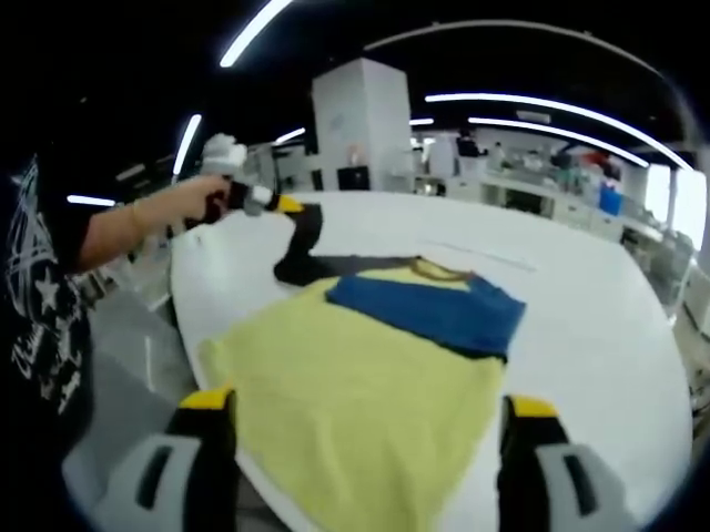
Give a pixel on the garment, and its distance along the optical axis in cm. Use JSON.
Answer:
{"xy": [366, 377], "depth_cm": 24.6}

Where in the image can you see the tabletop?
(599, 333)

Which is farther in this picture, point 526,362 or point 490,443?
point 526,362

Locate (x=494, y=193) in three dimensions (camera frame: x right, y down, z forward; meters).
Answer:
(1.588, -1.165, 2.371)

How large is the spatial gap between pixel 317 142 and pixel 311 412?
3.57 metres

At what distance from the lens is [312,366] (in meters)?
0.27

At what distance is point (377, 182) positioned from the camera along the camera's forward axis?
2.77 m

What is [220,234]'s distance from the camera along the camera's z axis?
956 millimetres

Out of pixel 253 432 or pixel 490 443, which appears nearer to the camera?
pixel 490 443

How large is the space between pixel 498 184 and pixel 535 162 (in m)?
3.96

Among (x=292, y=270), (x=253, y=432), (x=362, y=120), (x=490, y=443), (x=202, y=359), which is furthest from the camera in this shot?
(x=362, y=120)

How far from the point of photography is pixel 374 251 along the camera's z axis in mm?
549

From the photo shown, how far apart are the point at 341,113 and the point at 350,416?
10.889 ft

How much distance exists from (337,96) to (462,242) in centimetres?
305.1

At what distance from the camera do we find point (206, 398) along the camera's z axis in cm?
8.2

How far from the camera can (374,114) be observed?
2.35 metres

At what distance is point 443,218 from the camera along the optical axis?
2.505 ft

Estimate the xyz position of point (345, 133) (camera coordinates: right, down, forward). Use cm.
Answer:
(-24.6, -203.7, 257.3)

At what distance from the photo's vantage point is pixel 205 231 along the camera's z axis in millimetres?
1129
